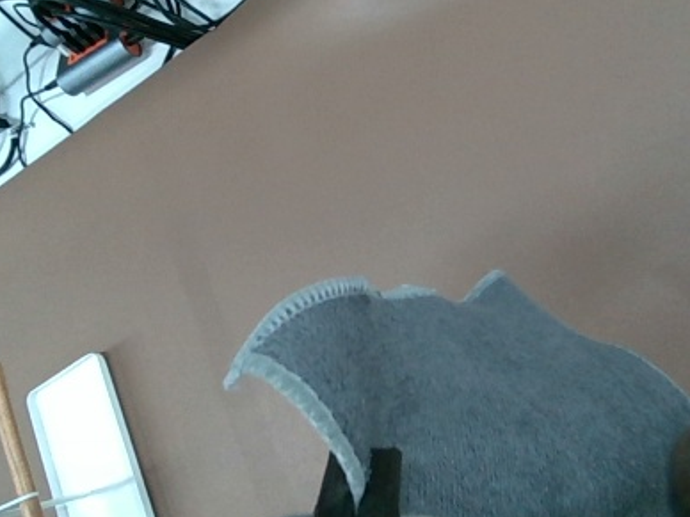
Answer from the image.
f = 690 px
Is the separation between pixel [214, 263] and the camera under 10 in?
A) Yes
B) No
B
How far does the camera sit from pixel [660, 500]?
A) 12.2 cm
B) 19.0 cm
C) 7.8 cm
B
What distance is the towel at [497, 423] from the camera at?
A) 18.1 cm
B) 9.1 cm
A
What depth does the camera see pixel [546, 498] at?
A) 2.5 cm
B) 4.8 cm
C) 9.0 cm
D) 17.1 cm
D
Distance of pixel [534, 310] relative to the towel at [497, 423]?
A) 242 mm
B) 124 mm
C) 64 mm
C
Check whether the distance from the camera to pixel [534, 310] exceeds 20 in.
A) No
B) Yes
A
